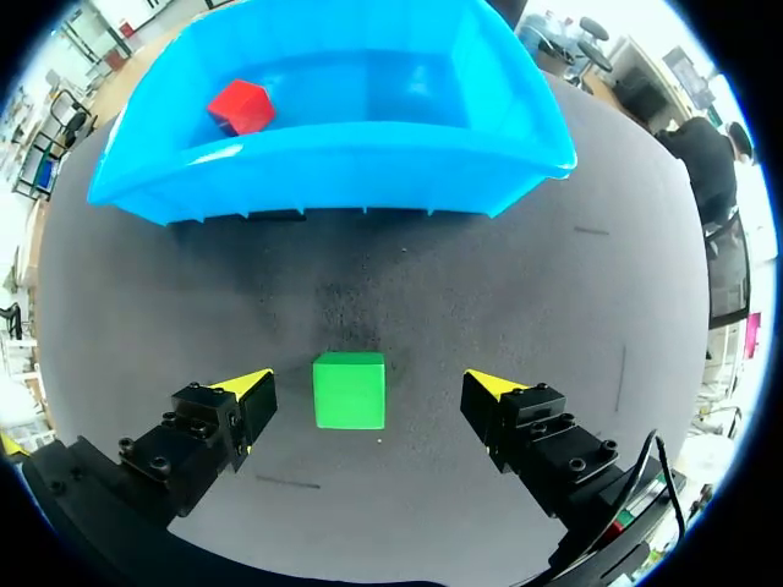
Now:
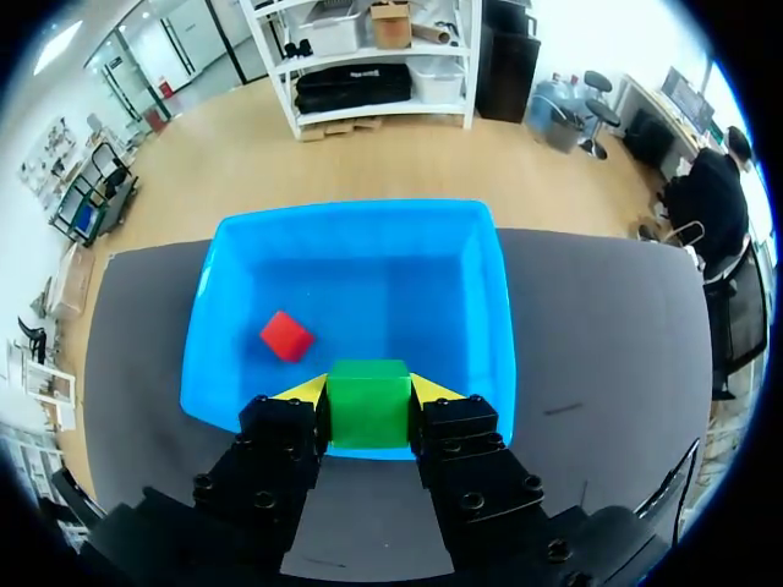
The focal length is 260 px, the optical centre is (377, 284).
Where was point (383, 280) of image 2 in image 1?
[363, 67]
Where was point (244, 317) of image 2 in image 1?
[192, 121]
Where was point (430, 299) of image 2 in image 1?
[418, 82]
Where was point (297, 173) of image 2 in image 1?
hidden
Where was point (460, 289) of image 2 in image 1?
[453, 80]
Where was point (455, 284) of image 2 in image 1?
[447, 76]
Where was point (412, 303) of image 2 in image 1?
[398, 84]
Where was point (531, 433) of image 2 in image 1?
[561, 250]
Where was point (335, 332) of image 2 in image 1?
[301, 109]
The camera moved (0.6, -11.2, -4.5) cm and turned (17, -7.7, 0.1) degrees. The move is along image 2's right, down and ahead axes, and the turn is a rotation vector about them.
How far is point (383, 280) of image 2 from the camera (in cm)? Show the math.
Match in image 1: (363, 67)
Lens distortion: too large to triangulate
Estimated depth ≈ 23.3 cm
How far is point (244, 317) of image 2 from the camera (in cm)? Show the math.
Match in image 1: (192, 121)
Lens distortion: too large to triangulate
Estimated depth ≈ 22.8 cm
